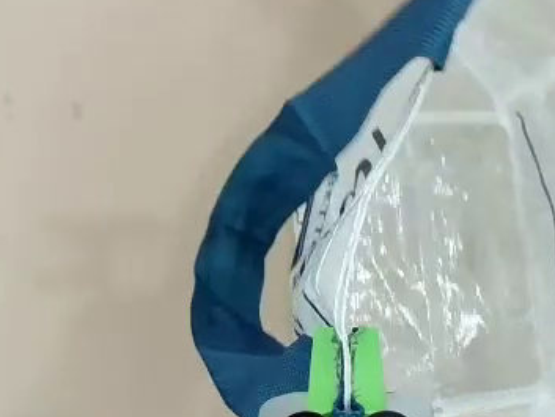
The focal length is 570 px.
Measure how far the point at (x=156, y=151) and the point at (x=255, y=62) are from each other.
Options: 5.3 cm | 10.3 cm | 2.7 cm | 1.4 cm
10.3 cm
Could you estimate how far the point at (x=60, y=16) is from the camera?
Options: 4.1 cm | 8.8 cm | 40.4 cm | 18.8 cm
40.4 cm
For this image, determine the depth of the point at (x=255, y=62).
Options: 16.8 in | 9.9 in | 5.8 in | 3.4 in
16.8 in
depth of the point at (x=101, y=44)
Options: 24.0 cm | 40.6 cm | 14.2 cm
40.6 cm
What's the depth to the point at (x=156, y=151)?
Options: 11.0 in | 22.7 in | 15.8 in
15.8 in
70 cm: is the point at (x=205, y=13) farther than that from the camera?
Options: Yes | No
No
